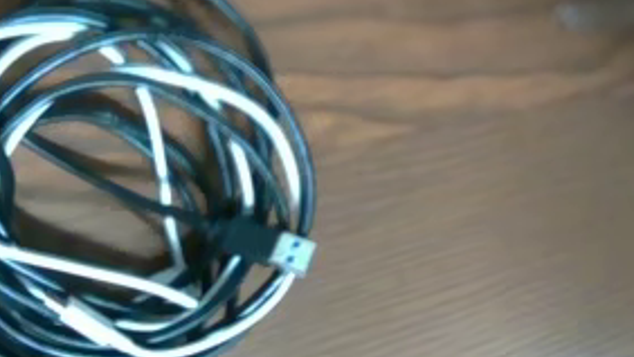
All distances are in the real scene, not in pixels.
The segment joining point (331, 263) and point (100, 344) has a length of 11.7 cm.
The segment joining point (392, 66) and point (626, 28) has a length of 16.5 cm.
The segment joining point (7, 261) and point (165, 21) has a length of 9.5 cm.
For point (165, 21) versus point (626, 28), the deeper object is point (626, 28).
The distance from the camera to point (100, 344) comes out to 22.8 cm.
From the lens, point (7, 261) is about 21.0 cm away.
